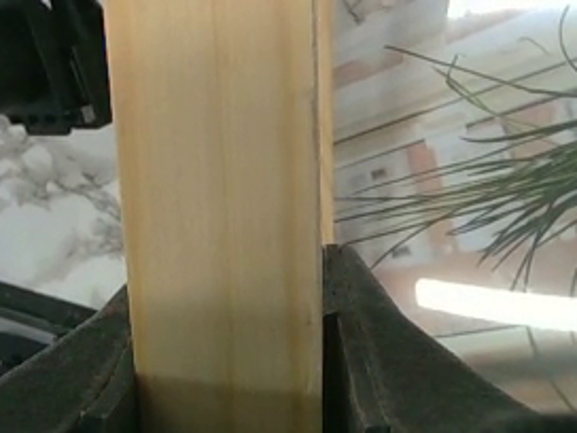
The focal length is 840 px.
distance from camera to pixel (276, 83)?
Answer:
0.079 metres
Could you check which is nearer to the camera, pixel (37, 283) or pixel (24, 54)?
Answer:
pixel (24, 54)
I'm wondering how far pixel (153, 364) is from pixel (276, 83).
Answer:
0.033 metres
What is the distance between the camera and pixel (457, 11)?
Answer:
0.400 metres
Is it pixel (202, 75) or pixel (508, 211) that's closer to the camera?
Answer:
pixel (202, 75)
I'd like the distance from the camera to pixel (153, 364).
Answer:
0.089 metres
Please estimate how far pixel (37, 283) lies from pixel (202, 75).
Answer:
0.651 metres
